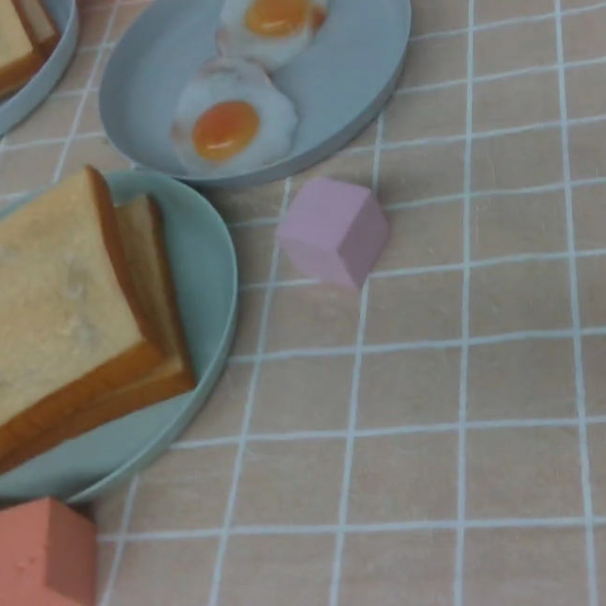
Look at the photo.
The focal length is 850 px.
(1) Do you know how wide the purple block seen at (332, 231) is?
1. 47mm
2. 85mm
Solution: 1
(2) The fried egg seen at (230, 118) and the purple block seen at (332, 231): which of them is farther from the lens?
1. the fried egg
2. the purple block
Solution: 1
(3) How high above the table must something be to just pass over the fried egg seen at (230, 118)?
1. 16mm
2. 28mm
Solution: 1
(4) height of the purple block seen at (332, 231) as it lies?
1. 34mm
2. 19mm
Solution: 1
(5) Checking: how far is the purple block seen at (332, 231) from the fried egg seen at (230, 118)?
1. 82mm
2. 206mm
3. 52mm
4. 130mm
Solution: 4
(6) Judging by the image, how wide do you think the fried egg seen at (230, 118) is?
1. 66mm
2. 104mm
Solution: 1
